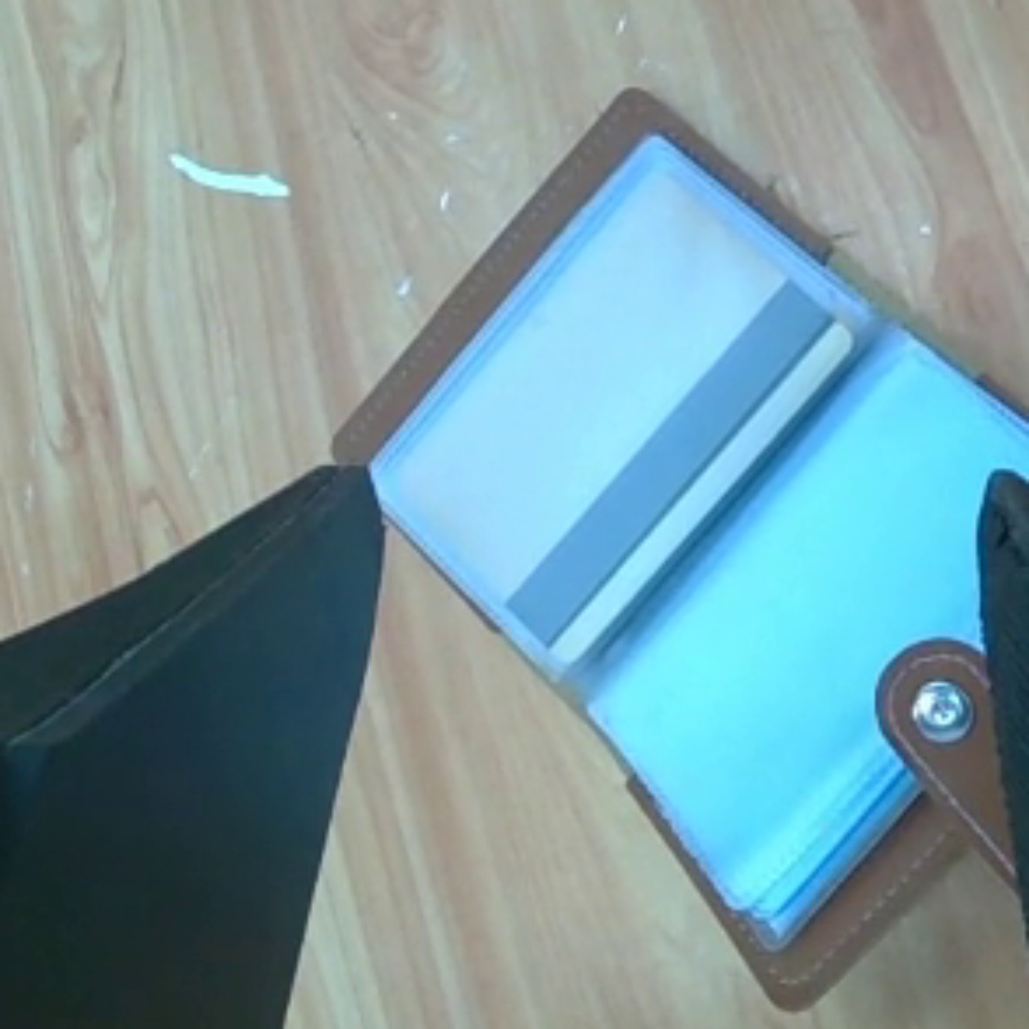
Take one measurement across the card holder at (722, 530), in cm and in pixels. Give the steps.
True size ≈ 9.6 cm
Edge pixels: (586, 713), (903, 325)
Apparent size = √((903 - 586)² + (713 - 325)²) = 501 px
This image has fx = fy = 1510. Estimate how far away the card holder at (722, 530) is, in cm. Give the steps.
Depth = focal length × true size / apparent size = 1510 × 9.6 / 501 = 28.9 cm
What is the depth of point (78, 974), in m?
0.084
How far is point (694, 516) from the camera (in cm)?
29.1
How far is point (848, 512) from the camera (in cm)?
27.8
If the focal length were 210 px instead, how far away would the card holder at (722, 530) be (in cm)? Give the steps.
Depth = focal length × true size / apparent size = 210 × 9.6 / 501 = 4.0 cm
